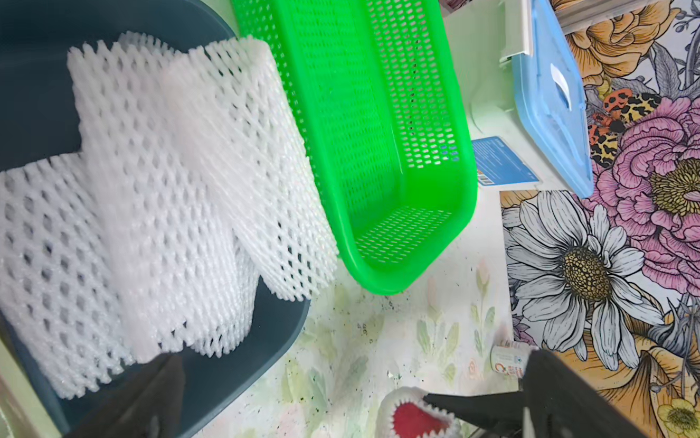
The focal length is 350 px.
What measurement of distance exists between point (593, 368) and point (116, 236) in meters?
0.860

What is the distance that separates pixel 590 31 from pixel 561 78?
343mm

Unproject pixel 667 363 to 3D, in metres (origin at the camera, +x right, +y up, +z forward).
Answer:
(0.567, -0.237, 0.655)

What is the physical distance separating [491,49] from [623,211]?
476mm

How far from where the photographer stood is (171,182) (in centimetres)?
17.5

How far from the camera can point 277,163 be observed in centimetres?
19.1

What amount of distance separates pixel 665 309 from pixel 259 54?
81.5cm

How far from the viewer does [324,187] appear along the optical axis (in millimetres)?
262

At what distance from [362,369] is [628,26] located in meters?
0.795

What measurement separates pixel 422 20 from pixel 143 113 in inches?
14.11

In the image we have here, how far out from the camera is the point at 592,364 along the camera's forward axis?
73.3cm

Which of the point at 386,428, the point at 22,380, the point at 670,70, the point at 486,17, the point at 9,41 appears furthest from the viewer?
the point at 670,70

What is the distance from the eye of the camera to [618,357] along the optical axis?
0.704 m

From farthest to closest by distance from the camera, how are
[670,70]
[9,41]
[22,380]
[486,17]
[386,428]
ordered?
1. [670,70]
2. [486,17]
3. [386,428]
4. [9,41]
5. [22,380]

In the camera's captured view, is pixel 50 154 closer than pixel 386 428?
Yes

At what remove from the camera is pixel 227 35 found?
24.6 cm

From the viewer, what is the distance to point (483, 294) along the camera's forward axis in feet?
2.182

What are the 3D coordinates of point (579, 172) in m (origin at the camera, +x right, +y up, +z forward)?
(0.348, 0.068, 0.525)

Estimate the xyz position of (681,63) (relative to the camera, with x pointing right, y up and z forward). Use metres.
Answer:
(0.614, 0.270, 0.613)

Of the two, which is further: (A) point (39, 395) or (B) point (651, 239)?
(B) point (651, 239)

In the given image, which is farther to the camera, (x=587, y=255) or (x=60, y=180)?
(x=587, y=255)

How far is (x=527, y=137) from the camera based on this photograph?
1.481 feet

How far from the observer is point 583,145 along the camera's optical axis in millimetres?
575
